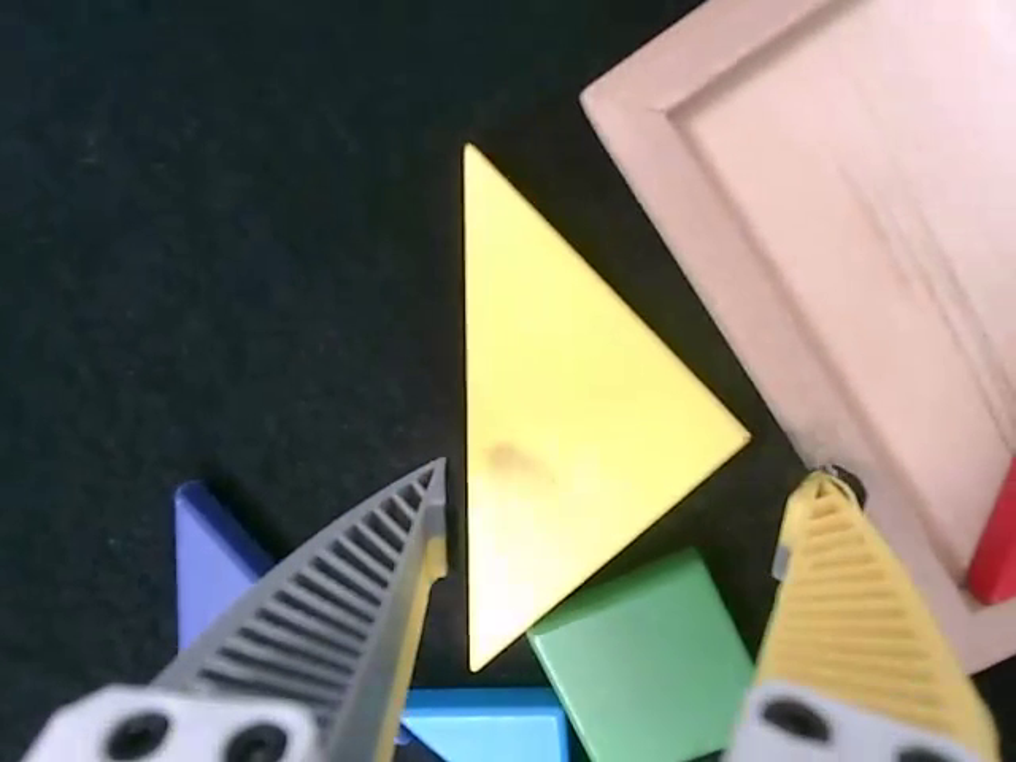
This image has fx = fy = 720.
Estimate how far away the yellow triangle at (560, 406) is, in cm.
12.5
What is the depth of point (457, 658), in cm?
14.7
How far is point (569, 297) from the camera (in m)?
0.122
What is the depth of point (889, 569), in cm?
9.5
